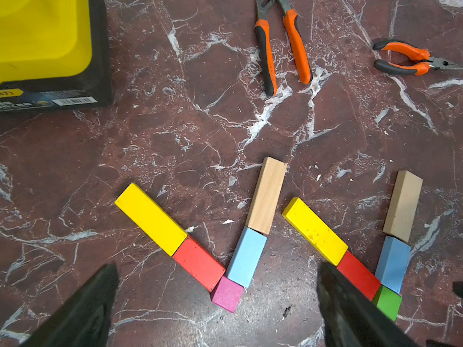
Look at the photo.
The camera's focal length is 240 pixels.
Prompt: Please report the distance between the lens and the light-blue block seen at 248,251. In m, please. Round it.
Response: 0.30 m

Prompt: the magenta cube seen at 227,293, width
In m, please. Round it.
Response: 0.03 m

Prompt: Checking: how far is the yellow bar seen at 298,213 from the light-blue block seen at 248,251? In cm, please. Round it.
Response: 8 cm

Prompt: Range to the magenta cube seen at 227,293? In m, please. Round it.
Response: 0.28 m

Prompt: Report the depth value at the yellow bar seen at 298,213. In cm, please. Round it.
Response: 31 cm

